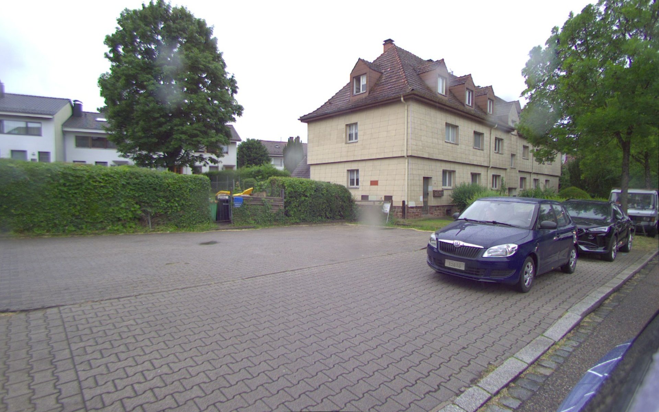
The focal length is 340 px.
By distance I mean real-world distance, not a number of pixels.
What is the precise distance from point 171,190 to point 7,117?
31.9 meters

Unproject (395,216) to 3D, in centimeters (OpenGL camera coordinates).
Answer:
(374, -75, -1810)

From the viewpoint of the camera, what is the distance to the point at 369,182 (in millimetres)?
19458

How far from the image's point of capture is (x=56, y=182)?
390 inches

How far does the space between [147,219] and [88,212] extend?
1.74 m

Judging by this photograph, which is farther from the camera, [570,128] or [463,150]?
[463,150]

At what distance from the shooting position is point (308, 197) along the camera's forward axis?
1628cm

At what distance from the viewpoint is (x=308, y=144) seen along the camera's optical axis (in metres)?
23.1

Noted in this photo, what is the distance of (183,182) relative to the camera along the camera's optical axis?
1238cm

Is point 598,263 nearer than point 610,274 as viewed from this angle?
No

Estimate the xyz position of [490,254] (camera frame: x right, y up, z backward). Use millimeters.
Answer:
(2502, -759, -5165)

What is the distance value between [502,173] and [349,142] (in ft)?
43.5

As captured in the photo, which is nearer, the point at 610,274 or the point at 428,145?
the point at 610,274

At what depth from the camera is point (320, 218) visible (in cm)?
1676

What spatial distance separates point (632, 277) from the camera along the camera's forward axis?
6.97m

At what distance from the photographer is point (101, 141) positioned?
125 ft

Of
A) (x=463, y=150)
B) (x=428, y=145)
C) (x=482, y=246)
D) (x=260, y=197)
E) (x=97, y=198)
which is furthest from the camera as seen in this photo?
(x=463, y=150)

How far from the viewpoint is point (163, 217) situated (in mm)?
12006

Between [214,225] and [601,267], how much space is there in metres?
11.5

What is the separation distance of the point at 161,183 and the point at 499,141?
24.9 meters

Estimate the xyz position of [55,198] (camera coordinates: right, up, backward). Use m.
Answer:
(-7.84, 0.10, -9.93)

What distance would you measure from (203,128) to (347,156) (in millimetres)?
16646

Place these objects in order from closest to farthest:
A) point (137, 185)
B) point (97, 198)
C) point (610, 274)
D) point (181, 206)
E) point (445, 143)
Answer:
1. point (610, 274)
2. point (97, 198)
3. point (137, 185)
4. point (181, 206)
5. point (445, 143)
